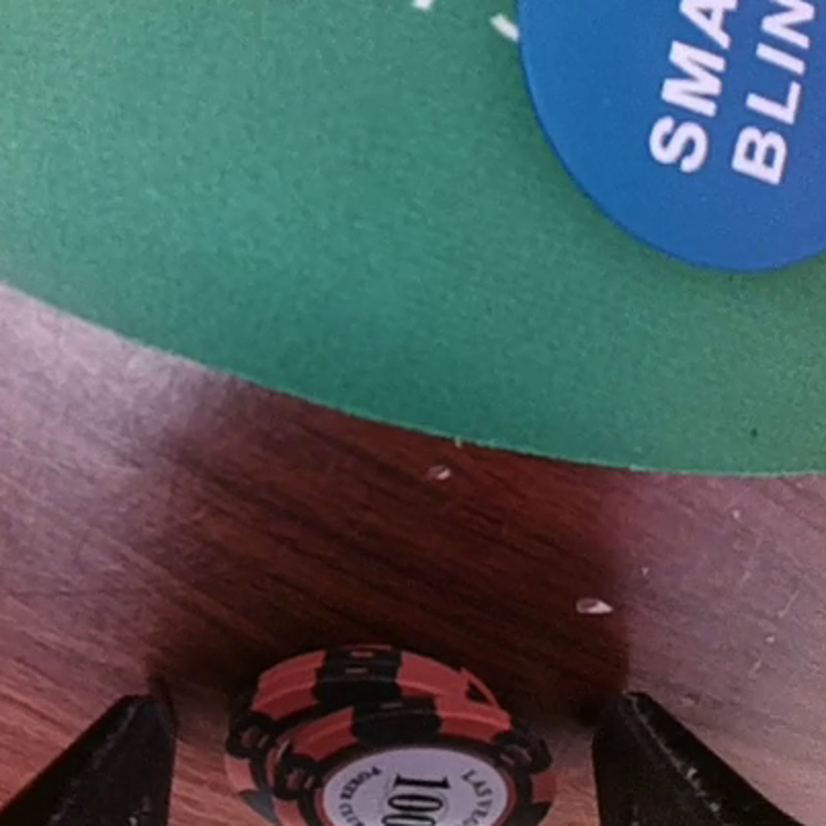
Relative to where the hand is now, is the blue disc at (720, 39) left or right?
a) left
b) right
b) right
